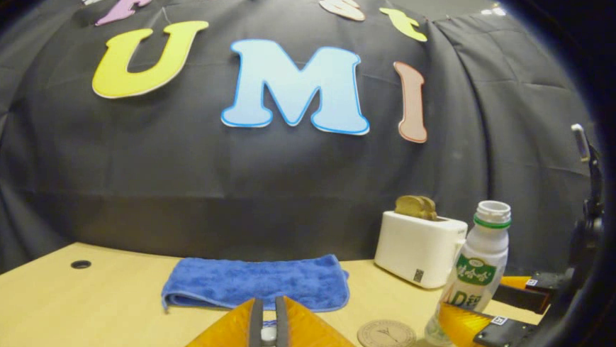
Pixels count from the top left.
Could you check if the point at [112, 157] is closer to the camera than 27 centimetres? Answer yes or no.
No.
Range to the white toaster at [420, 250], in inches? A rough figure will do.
About 18 inches.
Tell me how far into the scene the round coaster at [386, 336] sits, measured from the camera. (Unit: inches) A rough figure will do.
About 10 inches.
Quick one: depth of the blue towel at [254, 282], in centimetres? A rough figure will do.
About 39 centimetres.
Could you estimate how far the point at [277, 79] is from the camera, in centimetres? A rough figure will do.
About 61 centimetres.
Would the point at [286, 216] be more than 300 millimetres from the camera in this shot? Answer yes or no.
Yes.
